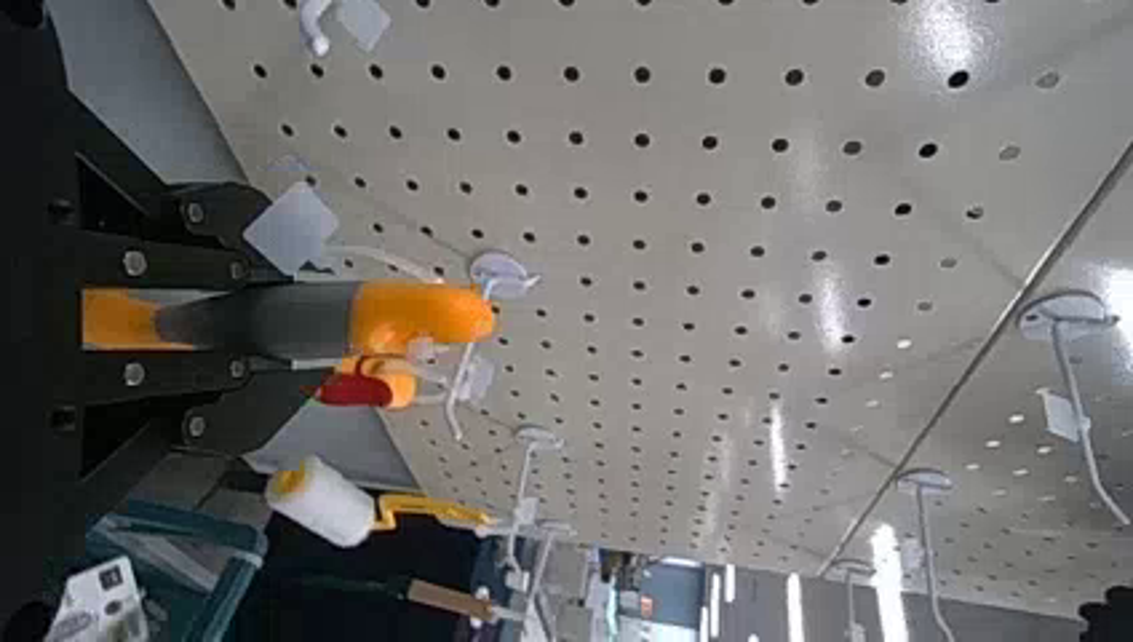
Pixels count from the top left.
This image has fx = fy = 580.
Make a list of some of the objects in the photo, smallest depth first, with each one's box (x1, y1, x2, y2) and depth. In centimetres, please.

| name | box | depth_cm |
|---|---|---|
| white metal pegboard hook | [1018, 292, 1130, 527] | 27.7 |
| white pegboard | [152, 0, 1133, 615] | 27.8 |
| white metal pegboard hook | [444, 251, 540, 441] | 32.5 |
| white metal pegboard hook | [895, 468, 954, 642] | 40.6 |
| white paint roller | [265, 457, 377, 548] | 40.8 |
| white pegboard | [850, 182, 1133, 615] | 42.9 |
| white metal pegboard hook | [529, 519, 577, 605] | 58.6 |

